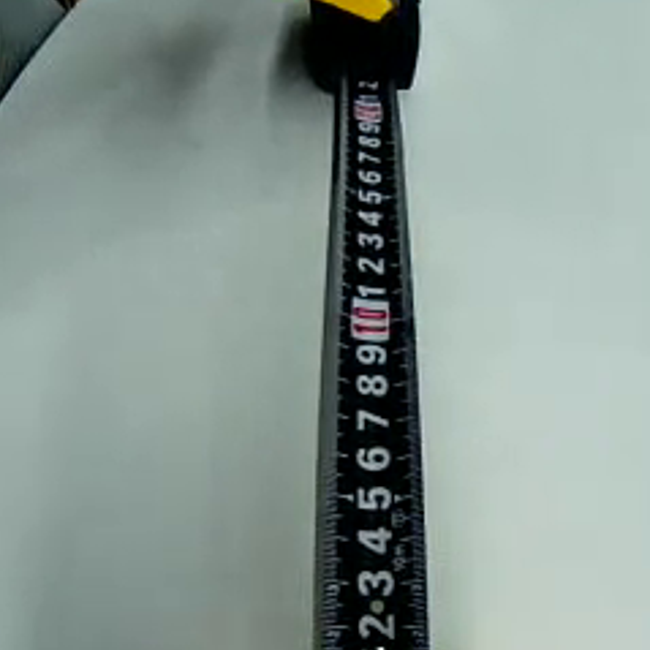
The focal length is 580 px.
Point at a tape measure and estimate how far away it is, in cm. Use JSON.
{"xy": [371, 436], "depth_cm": 13.7}
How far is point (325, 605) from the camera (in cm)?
12.1
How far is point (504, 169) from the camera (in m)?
0.197
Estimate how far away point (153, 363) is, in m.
0.173
